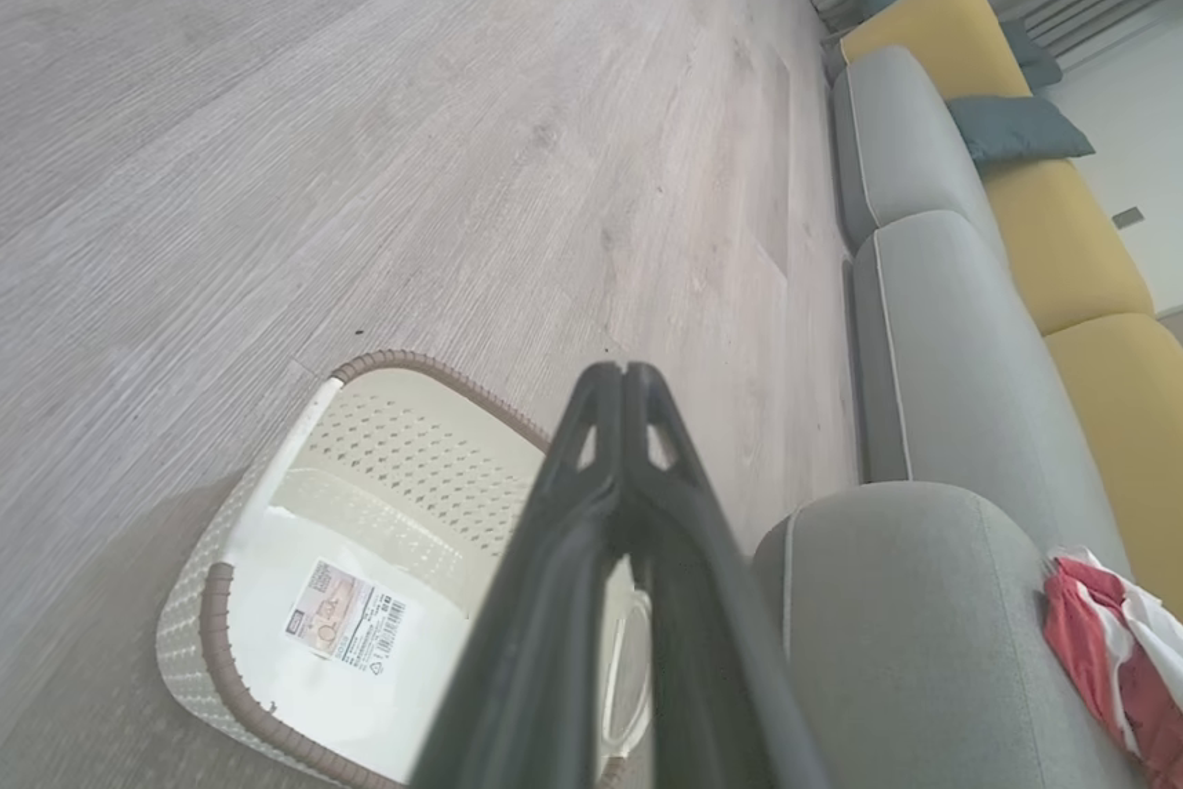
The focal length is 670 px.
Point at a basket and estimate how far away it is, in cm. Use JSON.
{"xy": [335, 578], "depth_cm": 49.2}
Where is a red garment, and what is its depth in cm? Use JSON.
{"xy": [1169, 709], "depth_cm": 58.1}
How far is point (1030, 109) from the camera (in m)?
2.807
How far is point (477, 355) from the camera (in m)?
0.711
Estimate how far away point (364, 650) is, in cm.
48.3
